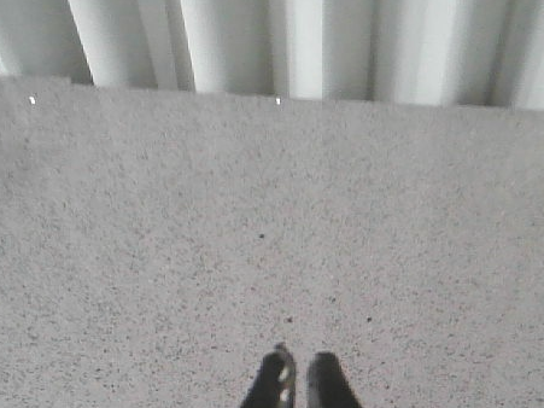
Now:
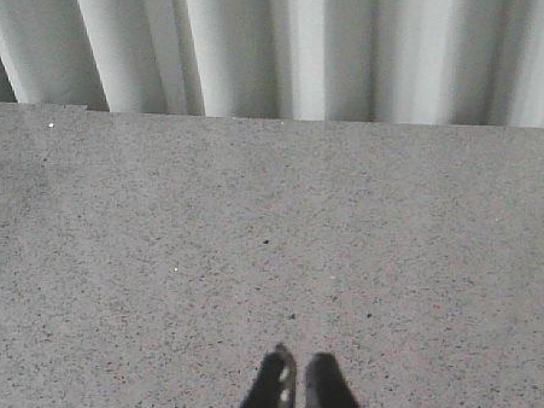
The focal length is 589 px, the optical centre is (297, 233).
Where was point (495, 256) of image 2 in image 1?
[500, 254]
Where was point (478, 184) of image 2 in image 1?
[483, 173]
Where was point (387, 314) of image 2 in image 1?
[388, 318]
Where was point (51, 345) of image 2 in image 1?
[37, 350]
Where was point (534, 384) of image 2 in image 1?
[540, 396]
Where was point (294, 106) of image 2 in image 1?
[291, 83]
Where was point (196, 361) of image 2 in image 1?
[188, 368]
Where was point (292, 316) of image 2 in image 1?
[289, 320]
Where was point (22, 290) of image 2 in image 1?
[5, 287]
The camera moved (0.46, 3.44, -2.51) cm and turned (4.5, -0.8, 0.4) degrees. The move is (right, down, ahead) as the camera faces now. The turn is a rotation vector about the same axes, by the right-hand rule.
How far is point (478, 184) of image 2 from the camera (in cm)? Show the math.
In image 1: (483, 173)
Lens distortion: small
With the camera's turn undone = (483, 173) rotated by (-4.5, 0.8, -0.4) degrees = (491, 218)
Shift in y = 218 - 184 = 34 px
Pixels from centre = 218 - 233 = -15 px
Depth = (focal length * move down - pixels from centre * move ahead) / shift = (589 * 3.44 - (-15) * (-2.51)) / 34 = (2026.16 - 37.65) / 34 = 1988.51 / 34 = 58.5 cm
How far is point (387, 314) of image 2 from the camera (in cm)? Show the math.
In image 1: (388, 318)
Lens distortion: small
With the camera's turn undone = (388, 318) rotated by (-4.5, 0.8, -0.4) degrees = (399, 365)
Shift in y = 365 - 314 = 51 px
Pixels from centre = 365 - 233 = 132 px
Depth = (focal length * move down - pixels from centre * move ahead) / shift = (589 * 3.44 - 132 * (-2.51)) / 51 = (2026.16 - (-331.32)) / 51 = 2357.48 / 51 = 46.2 cm
